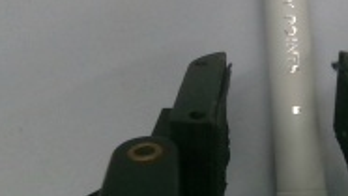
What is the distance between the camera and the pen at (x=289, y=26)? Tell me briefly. Roughly 10.9 cm from the viewpoint.
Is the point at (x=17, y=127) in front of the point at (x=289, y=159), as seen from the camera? nope
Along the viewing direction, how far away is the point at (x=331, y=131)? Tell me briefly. The camera is 11.2 cm from the point at (x=331, y=131).
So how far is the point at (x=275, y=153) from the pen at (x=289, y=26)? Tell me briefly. Roughly 3.5 cm in a straight line.
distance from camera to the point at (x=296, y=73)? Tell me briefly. Somewhere near 10.5 cm.
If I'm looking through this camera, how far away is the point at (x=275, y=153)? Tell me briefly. About 10.5 cm.
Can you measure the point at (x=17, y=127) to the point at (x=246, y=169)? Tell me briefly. About 6.8 cm, straight-line.
